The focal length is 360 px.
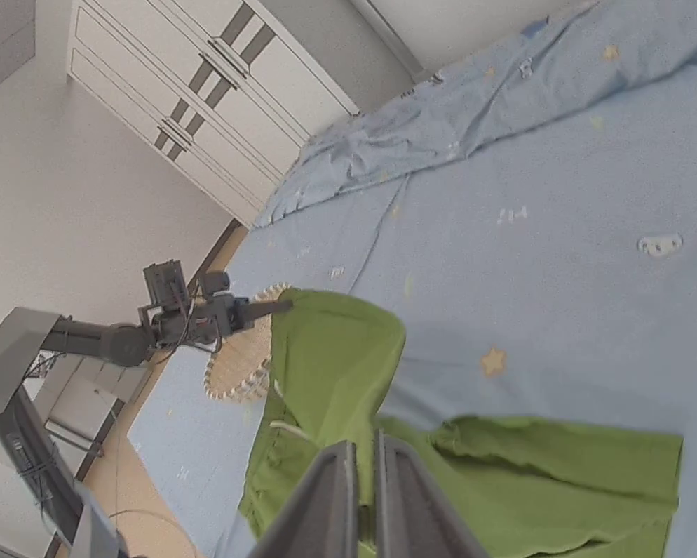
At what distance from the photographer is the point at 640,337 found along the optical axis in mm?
297

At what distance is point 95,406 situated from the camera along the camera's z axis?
2.920 meters

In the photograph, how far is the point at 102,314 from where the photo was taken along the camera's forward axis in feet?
9.870

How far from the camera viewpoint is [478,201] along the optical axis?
60.3 centimetres

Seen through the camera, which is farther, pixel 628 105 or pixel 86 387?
pixel 86 387

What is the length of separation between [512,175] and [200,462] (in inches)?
33.10

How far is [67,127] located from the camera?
280.2cm

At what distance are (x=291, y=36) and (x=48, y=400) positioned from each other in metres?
3.305

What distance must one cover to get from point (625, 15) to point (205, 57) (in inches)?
64.75

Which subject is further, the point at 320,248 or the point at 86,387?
the point at 86,387

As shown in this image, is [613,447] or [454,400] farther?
[454,400]

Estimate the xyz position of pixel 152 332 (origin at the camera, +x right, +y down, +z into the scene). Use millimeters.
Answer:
(-273, 76, 470)

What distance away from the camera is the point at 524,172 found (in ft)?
1.832

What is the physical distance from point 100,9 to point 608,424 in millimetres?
2389

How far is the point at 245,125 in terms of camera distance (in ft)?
5.793

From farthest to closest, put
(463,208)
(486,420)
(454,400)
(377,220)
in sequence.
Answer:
1. (377,220)
2. (463,208)
3. (454,400)
4. (486,420)

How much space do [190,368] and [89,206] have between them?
2.878m

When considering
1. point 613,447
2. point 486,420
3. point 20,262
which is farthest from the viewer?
point 20,262

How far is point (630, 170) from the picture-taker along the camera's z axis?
0.402 m

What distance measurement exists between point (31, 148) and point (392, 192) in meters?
3.656

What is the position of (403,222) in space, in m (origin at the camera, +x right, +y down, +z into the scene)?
(0.111, -0.113, 0.726)

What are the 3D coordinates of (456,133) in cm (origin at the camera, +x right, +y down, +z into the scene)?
(23.1, -31.2, 72.7)

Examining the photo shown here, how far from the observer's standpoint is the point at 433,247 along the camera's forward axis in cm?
61.5
